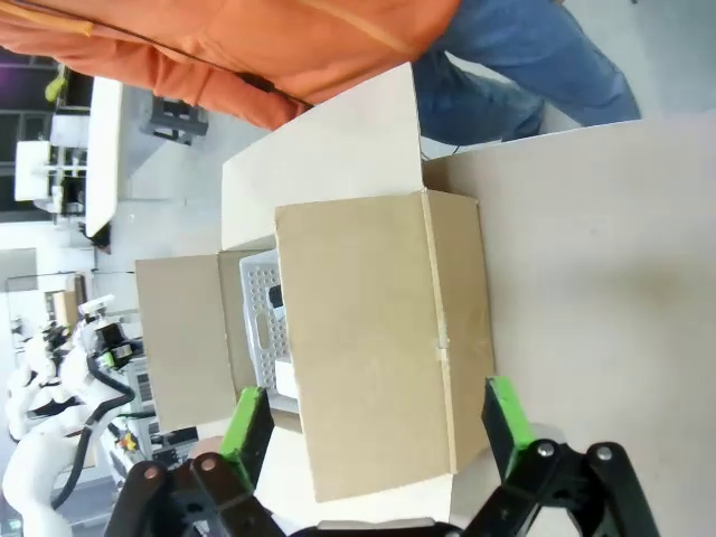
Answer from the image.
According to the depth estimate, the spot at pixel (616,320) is 28.4 centimetres from the camera.
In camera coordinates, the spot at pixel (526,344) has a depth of 32.6 centimetres.
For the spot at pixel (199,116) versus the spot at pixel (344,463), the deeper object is the spot at pixel (199,116).
